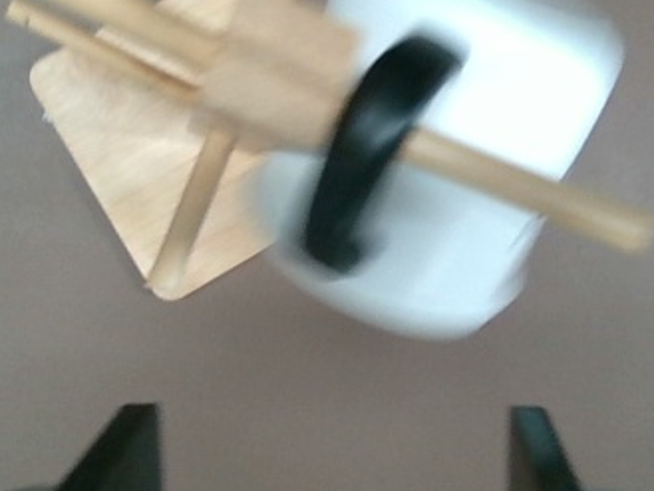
To be level with the cup at (450,132), the gripper must still advance 3.5 cm.
The alignment correction needed for the cup at (450,132) in the gripper's frame is 2.7 cm to the right and 6.9 cm up.
I need to move sideways to line up with the black handle at (362,156), and the move is 0.6 cm to the right.
To line the gripper up with the black handle at (362,156) in its own frame, it must move 6.6 cm up.
